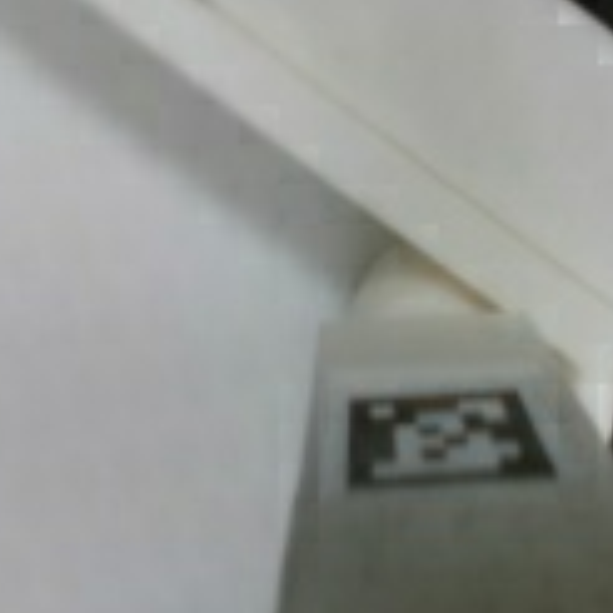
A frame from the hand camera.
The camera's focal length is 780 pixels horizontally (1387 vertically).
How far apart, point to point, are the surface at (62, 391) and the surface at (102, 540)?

18 millimetres

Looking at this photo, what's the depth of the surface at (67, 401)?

156 millimetres

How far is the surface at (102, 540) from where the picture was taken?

159 millimetres

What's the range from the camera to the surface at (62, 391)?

156 millimetres

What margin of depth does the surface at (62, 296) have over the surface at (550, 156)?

43 millimetres

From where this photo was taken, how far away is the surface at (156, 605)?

159 millimetres

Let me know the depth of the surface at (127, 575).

159 millimetres

